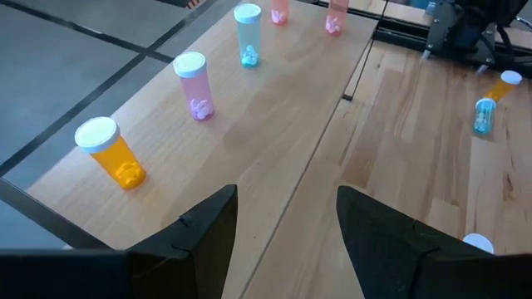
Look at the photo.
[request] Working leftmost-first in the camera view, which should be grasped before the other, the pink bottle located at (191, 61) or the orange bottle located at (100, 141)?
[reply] The orange bottle.
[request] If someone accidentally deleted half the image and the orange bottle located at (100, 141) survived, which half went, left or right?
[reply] Right.
